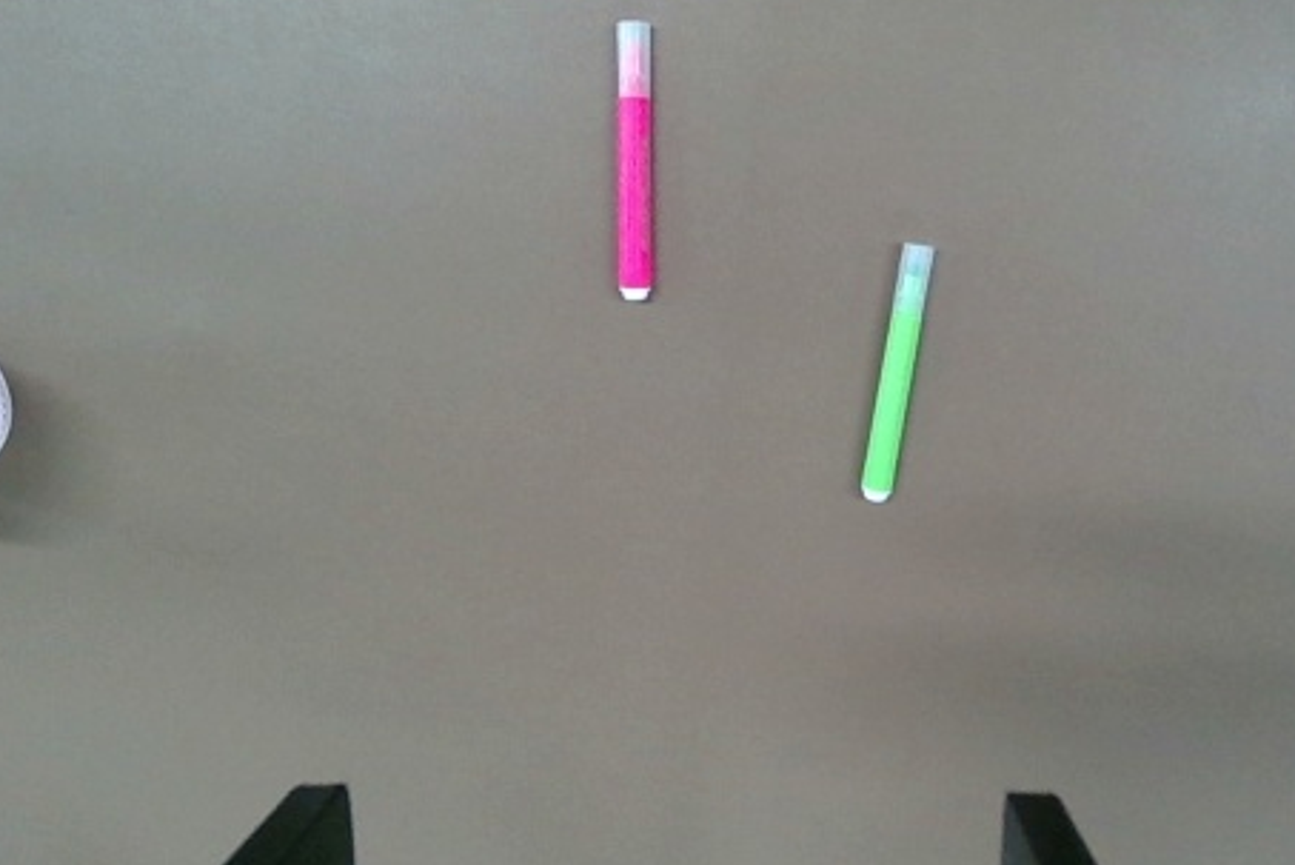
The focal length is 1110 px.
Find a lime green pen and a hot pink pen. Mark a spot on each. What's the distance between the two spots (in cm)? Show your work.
Lime green pen: at (897, 372), depth ≈ 55.5 cm
Hot pink pen: at (637, 164), depth ≈ 53.6 cm
Difference across the image ≈ 16.3 cm
Depth difference = 55.5 − 53.6 = 1.9 cm
Total distance = √(difference across the image² + depth difference²) = √(16.3² + 1.9²) = 16.4 cm
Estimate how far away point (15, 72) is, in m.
0.54
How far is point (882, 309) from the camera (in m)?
0.56
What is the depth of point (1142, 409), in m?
0.57
